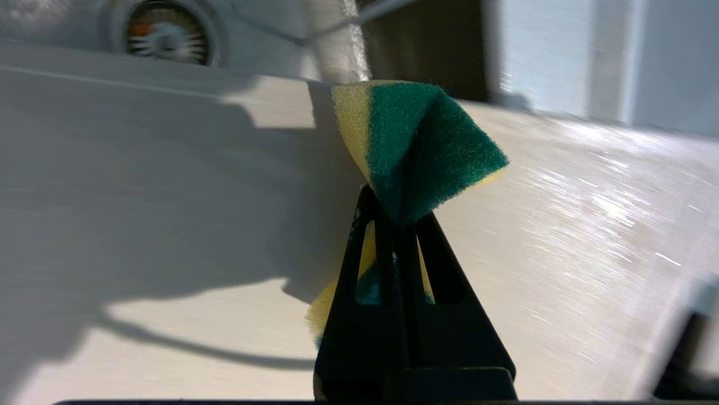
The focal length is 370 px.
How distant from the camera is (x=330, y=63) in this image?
0.512 meters
